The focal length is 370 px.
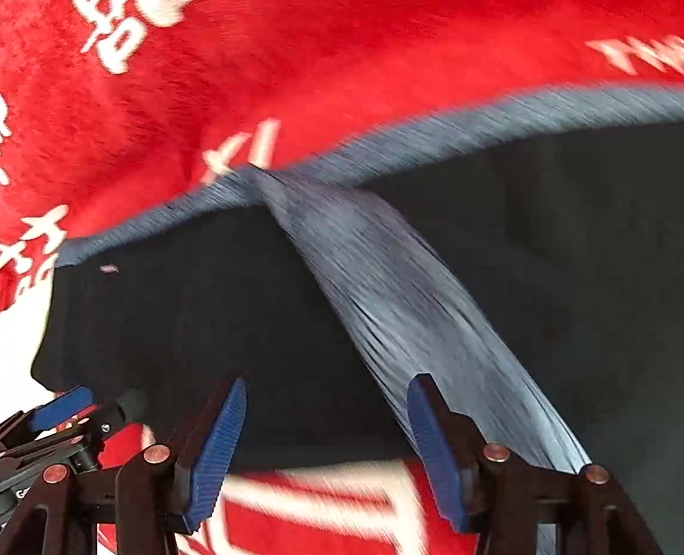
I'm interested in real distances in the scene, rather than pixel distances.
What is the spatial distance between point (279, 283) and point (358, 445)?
10.2 centimetres

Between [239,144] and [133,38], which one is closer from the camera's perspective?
[133,38]

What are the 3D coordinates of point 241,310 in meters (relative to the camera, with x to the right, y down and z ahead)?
(-0.063, 0.021, 0.224)

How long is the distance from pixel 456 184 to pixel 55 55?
1.186 feet

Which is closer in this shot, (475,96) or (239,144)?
(475,96)

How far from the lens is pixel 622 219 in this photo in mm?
132

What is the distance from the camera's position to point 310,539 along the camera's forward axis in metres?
0.172

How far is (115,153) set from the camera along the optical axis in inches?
12.90

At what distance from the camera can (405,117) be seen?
217 mm

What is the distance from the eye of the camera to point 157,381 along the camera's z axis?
0.829 ft

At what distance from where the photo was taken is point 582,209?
0.142 m

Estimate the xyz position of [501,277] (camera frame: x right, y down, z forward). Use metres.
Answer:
(0.072, 0.000, 0.154)

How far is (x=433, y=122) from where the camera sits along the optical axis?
0.637 feet

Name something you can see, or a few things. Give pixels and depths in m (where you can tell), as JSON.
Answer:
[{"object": "grey strip", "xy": [411, 302]}, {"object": "pants", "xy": [228, 337], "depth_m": 0.225}]

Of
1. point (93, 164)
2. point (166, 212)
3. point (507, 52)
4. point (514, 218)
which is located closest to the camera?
point (514, 218)

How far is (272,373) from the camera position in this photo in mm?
200

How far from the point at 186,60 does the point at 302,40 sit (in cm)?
9.2

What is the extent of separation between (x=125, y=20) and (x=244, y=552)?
39.7cm
